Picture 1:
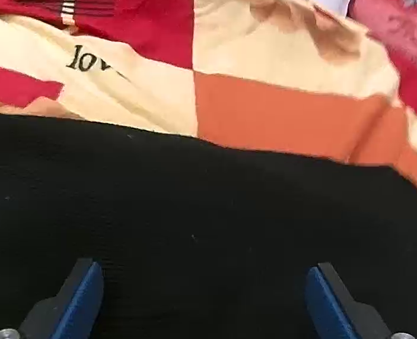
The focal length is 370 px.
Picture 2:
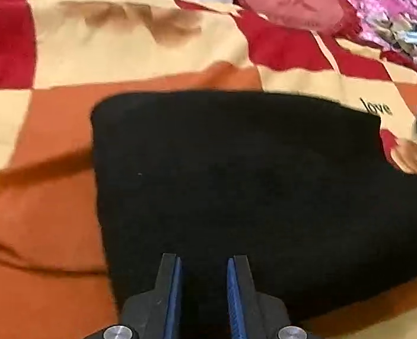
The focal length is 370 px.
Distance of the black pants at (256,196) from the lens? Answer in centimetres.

16.0 cm.

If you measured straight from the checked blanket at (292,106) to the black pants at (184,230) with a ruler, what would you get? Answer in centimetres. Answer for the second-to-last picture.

19.3 cm.

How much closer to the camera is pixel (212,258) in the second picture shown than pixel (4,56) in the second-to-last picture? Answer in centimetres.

9.4 cm.

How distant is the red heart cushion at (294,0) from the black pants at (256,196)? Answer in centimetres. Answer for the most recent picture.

98.4 cm.

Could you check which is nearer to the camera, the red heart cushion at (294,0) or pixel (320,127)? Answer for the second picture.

Pixel (320,127).

